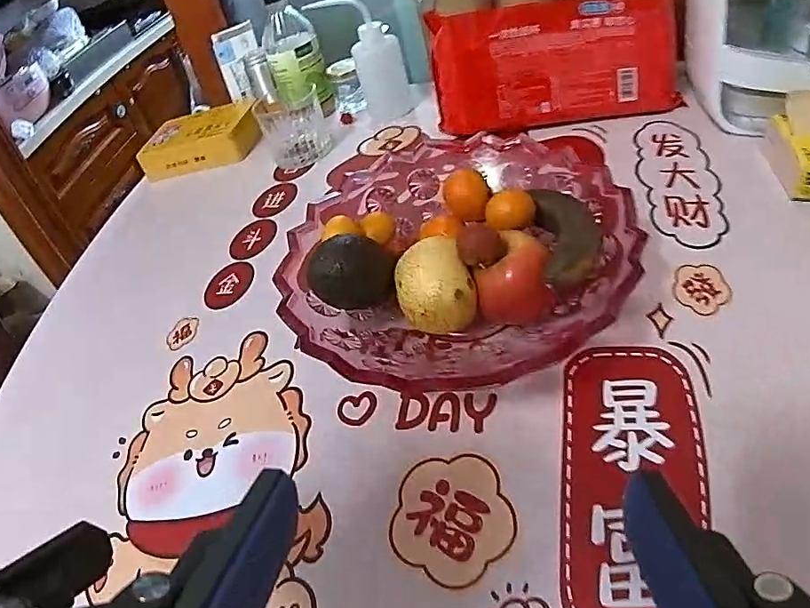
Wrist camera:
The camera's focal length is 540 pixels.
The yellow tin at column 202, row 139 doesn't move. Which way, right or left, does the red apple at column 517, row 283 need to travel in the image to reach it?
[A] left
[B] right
[A] left

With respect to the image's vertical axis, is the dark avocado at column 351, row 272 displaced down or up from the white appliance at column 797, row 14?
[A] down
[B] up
[A] down

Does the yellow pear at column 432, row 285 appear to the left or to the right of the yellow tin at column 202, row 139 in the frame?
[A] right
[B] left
[A] right

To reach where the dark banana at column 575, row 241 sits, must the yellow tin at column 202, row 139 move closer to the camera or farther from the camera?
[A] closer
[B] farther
[A] closer

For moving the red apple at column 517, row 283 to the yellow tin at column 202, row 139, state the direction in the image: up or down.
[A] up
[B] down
[A] up

